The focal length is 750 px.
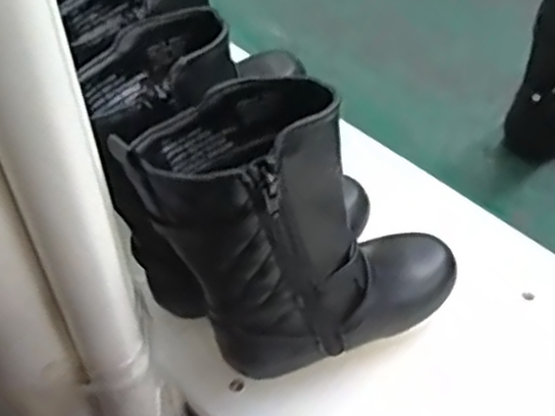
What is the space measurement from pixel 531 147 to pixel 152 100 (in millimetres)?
379

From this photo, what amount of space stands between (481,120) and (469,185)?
75 millimetres

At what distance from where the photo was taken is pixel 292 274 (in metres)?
0.375

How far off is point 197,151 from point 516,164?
0.353 metres

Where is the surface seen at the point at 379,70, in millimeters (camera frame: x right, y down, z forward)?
(95, -128, 701)

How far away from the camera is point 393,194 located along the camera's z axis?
49.3 cm

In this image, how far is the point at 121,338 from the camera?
35.7 cm

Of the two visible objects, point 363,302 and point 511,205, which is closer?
point 363,302

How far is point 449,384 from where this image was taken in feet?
1.471

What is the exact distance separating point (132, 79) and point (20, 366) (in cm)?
15.3

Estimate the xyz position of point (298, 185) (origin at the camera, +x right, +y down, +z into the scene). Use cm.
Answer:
(1.0, -1.0, 33.9)

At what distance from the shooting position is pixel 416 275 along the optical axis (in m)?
0.435

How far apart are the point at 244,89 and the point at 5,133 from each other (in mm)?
123

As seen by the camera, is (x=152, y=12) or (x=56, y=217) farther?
(x=152, y=12)

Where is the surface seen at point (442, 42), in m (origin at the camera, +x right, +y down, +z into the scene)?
(0.161, -0.161, 0.729)

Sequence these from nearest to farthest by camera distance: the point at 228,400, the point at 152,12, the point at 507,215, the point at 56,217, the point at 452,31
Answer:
the point at 56,217
the point at 152,12
the point at 228,400
the point at 507,215
the point at 452,31

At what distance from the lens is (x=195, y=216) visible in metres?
0.336

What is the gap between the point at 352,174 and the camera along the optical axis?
0.489 metres

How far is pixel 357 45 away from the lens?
28.64 inches

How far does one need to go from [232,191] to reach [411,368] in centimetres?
19.4

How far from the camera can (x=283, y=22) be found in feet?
2.413

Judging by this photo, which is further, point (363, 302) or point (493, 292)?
point (493, 292)

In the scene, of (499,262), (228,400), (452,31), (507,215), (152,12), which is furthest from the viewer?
(452,31)
